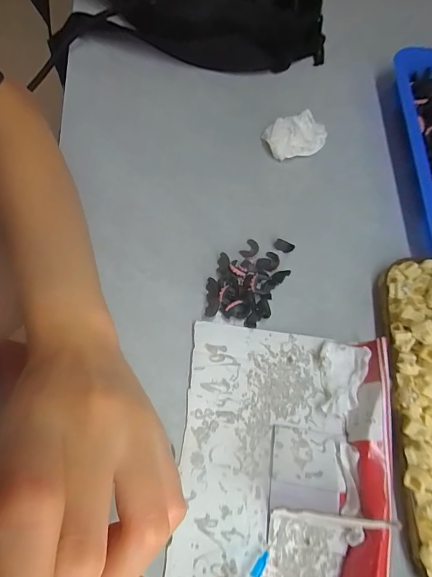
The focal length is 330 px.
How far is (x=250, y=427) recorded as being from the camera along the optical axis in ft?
0.771

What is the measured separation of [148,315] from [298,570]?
0.200m

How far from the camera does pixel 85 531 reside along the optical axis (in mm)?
77

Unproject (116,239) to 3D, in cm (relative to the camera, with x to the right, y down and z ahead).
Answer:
(-8.4, -3.7, 27.3)

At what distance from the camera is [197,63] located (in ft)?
1.148

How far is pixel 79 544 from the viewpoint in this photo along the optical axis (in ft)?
0.242

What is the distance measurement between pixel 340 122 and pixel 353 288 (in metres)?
0.180

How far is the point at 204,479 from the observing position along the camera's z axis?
215 mm

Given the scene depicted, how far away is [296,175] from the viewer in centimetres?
32.2

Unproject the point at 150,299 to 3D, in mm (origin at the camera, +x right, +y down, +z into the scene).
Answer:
(-53, 12, 258)

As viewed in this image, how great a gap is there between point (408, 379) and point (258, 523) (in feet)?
0.486

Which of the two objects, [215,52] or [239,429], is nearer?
[239,429]

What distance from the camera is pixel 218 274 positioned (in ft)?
0.903

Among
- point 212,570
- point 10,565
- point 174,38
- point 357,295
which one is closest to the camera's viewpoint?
point 10,565

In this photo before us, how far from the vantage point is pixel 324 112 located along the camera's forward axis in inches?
15.02

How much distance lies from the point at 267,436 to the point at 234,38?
1.100 ft

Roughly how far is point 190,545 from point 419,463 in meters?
0.161

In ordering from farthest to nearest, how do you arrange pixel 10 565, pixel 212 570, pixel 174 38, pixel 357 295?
pixel 174 38, pixel 357 295, pixel 212 570, pixel 10 565

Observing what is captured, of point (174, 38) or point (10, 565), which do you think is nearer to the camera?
point (10, 565)

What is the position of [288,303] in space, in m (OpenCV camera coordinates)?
(0.055, 0.016, 0.277)

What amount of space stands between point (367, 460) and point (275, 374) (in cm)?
7.9

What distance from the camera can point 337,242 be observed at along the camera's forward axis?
1.006ft

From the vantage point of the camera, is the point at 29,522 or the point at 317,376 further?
the point at 317,376
